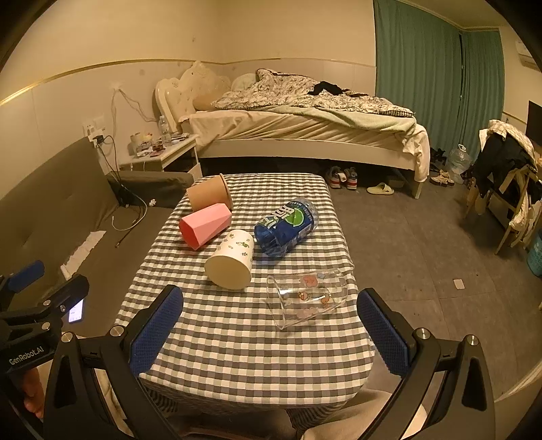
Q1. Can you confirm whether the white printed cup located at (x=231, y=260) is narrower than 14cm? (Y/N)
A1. Y

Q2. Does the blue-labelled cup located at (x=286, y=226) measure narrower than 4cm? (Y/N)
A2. N

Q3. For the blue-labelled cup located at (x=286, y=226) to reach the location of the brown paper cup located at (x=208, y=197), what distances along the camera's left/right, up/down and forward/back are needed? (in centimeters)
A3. left 15.7cm / up 6.1cm / forward 8.3cm

